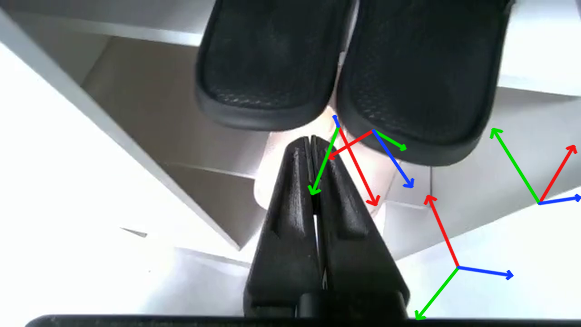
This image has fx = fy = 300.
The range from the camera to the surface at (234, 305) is 27.8 inches.
